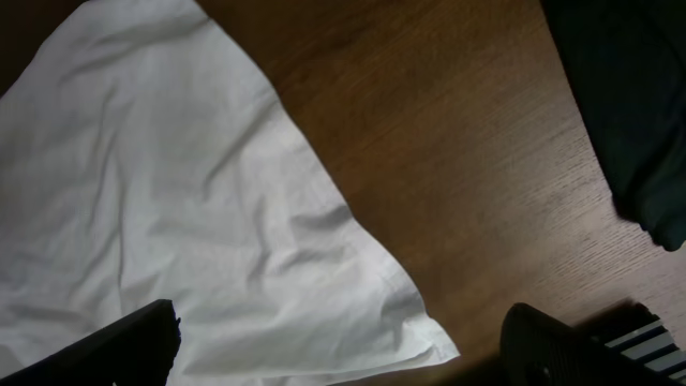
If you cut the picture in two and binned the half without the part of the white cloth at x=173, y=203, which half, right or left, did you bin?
right

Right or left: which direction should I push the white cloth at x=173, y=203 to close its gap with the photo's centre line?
right

